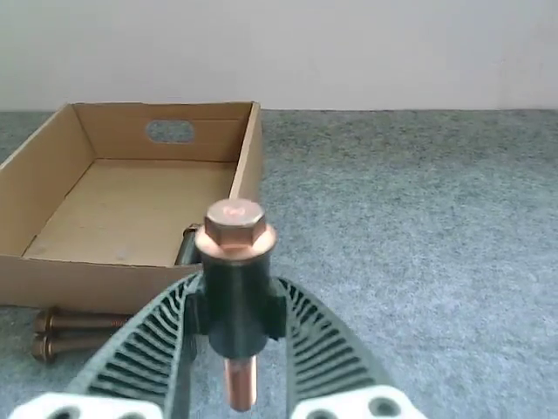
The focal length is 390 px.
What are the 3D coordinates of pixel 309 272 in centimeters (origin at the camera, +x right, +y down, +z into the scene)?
(1.8, 4.9, 30.1)

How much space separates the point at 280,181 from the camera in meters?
0.380

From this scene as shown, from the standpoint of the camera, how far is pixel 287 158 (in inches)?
15.97

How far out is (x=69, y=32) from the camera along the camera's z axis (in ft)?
1.399

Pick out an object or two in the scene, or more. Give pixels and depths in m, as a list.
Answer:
- copper bolt (234, 232): 0.102 m
- black sleeve (233, 301): 0.108 m
- cardboard box (251, 167): 0.319 m

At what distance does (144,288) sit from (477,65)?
400 mm

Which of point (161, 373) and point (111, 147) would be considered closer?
point (161, 373)

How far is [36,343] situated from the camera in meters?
0.257

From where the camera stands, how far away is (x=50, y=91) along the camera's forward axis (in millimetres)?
480

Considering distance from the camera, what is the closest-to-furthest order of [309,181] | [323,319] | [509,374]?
[323,319] < [509,374] < [309,181]

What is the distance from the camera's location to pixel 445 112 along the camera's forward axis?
45.8 centimetres

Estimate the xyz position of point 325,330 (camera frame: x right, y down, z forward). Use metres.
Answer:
(0.010, 0.030, 0.098)

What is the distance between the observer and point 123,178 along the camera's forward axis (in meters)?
0.404

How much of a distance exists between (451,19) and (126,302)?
0.390m

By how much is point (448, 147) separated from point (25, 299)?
1.287 feet

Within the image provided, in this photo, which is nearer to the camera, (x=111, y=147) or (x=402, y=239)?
(x=402, y=239)

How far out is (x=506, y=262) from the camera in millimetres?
301

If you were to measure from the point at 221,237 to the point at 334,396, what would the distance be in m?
0.047
